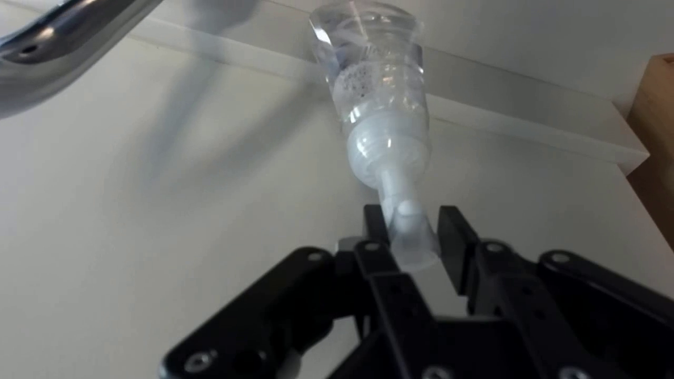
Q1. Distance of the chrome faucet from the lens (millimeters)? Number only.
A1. 163

